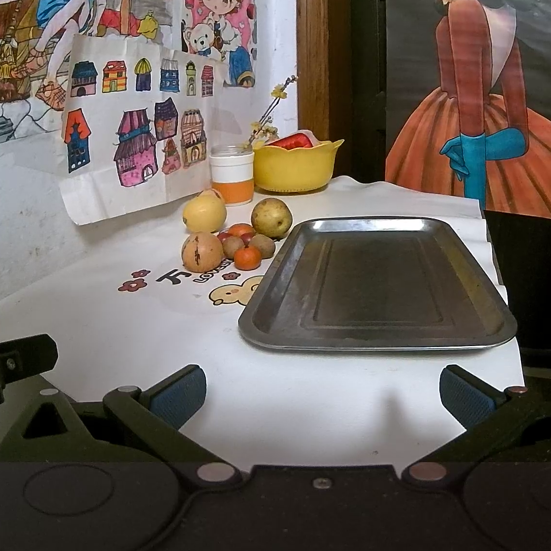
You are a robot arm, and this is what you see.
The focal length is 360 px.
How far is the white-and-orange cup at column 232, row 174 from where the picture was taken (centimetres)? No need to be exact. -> 61 centimetres
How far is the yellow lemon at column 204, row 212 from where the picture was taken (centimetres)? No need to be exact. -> 46 centimetres
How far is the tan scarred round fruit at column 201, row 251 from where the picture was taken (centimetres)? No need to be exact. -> 35 centimetres
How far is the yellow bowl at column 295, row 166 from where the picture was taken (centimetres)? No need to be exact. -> 65 centimetres
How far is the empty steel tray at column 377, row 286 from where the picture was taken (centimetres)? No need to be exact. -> 33 centimetres
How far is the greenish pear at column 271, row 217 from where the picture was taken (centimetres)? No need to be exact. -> 44 centimetres
